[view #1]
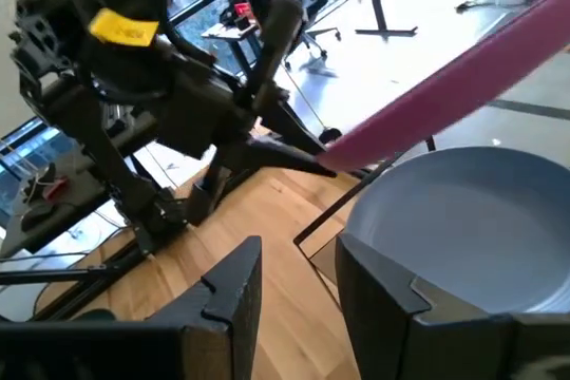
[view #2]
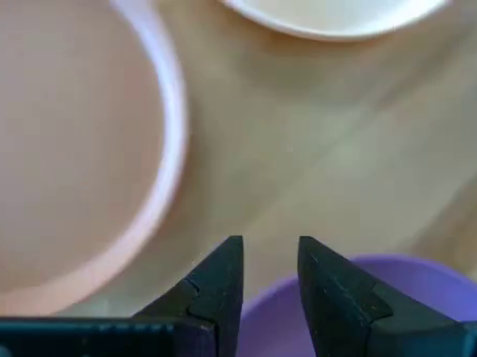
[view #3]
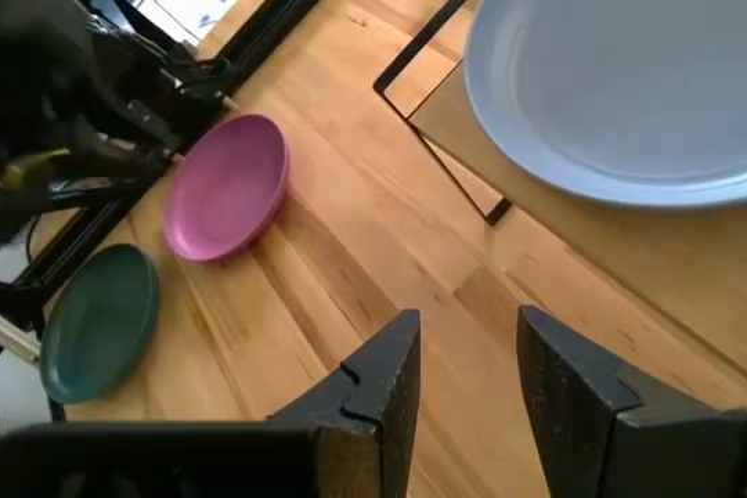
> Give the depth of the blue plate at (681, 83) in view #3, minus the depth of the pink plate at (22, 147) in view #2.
0.052 meters
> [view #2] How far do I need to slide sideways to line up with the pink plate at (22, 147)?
left 0.118 meters
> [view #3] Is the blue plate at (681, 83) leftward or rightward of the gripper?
right
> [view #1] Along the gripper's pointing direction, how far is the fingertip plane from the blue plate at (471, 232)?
0.185 meters
